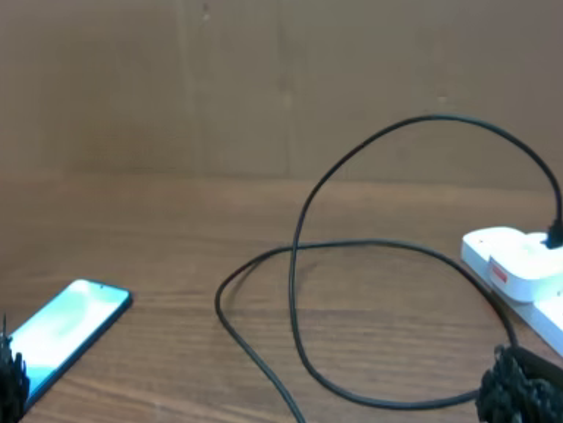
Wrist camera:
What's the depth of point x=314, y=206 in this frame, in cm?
Depth: 60.1 centimetres.
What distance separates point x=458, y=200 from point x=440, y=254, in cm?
Somewhere around 12.5 centimetres.
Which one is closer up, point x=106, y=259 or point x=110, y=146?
Should be point x=106, y=259.
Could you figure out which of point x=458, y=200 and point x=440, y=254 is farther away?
Point x=458, y=200 lies farther out.
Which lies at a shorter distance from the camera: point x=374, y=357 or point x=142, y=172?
That's point x=374, y=357.
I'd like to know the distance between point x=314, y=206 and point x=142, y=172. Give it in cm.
Roughly 29.5 centimetres in a straight line.
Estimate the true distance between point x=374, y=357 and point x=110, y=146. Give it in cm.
About 53.3 centimetres apart.
